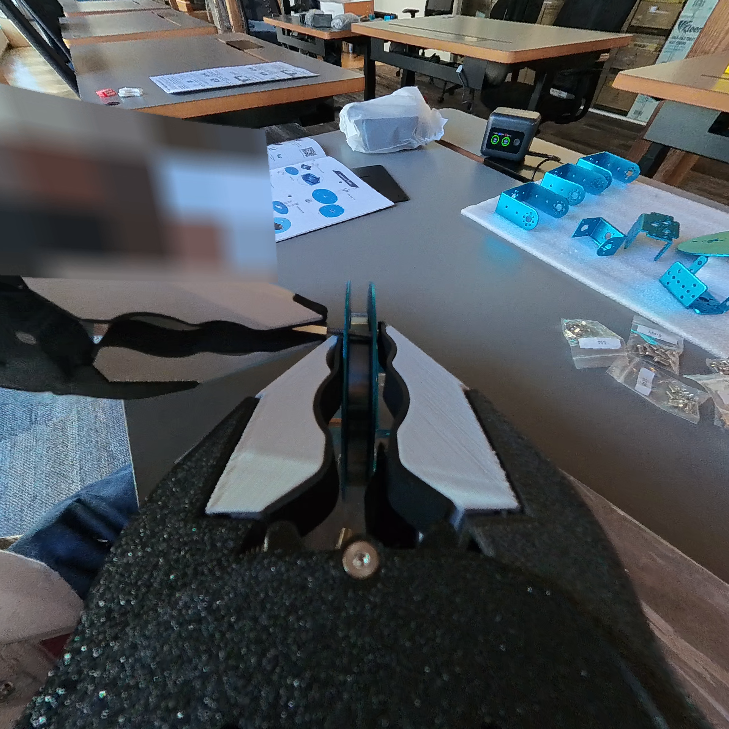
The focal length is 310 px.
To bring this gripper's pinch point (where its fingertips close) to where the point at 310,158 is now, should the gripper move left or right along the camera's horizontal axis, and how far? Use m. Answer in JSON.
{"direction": "left", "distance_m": 0.092}

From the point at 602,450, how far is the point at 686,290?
8.18 inches

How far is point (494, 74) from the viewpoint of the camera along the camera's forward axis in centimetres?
127.4

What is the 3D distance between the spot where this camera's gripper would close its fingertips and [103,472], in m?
1.198

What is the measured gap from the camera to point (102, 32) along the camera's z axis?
1.599m

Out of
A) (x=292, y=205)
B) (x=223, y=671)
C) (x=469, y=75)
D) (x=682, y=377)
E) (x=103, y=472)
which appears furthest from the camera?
(x=469, y=75)

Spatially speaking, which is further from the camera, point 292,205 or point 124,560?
point 292,205

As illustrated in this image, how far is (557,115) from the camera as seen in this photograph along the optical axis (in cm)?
178.3

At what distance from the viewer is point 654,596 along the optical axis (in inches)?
6.46

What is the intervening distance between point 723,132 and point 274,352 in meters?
1.390

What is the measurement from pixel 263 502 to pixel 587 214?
52.1 centimetres

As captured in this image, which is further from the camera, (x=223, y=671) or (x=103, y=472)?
(x=103, y=472)

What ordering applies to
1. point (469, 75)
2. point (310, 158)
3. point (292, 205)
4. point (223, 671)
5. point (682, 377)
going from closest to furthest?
point (223, 671) < point (682, 377) < point (292, 205) < point (310, 158) < point (469, 75)

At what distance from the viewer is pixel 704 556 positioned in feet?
0.575

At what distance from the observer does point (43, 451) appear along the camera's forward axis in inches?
39.51

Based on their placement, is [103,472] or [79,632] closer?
[79,632]

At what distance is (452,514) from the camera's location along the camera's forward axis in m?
0.063

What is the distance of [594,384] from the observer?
24.8 centimetres

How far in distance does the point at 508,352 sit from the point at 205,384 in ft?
0.856

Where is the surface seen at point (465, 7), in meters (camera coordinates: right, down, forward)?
(1.258, -4.450, 3.816)

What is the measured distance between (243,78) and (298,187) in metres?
0.771

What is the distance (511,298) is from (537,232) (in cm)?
13.6

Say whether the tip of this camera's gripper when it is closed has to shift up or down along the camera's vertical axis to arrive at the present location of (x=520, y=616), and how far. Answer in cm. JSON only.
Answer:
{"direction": "down", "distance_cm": 5.2}

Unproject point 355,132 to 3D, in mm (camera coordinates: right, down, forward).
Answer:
(-15, -399, 526)

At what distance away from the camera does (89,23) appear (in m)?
1.871

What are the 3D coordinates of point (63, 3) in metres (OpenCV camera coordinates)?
(-3.061, -3.675, 3.112)

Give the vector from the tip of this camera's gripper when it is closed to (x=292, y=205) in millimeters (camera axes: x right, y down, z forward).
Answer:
(-101, -210, 281)
